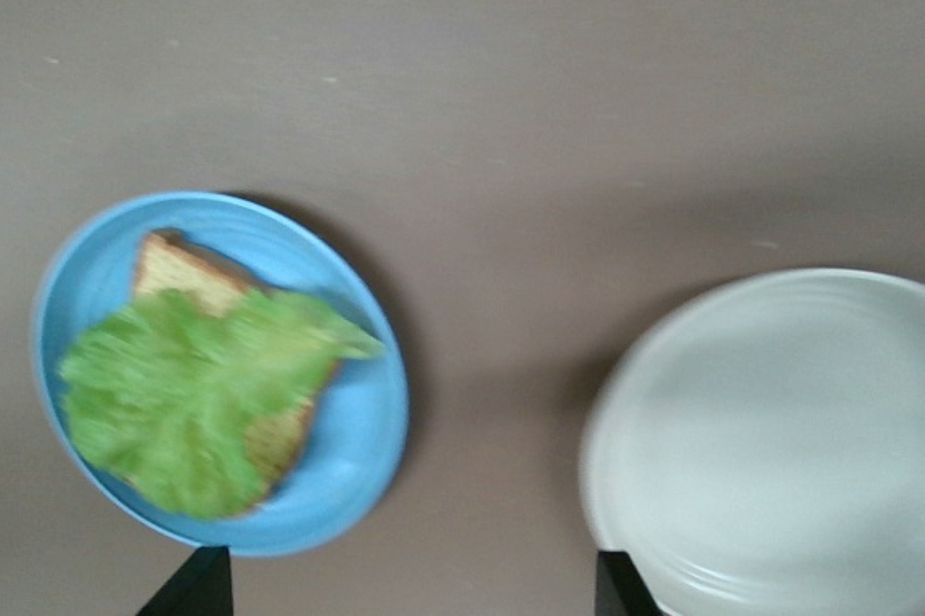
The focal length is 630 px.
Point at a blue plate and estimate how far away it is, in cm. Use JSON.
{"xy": [345, 472], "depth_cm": 33.6}
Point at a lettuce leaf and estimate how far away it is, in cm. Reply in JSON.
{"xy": [169, 380], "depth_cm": 29.9}
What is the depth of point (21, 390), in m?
0.365
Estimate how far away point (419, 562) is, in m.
0.353
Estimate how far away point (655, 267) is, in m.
0.284
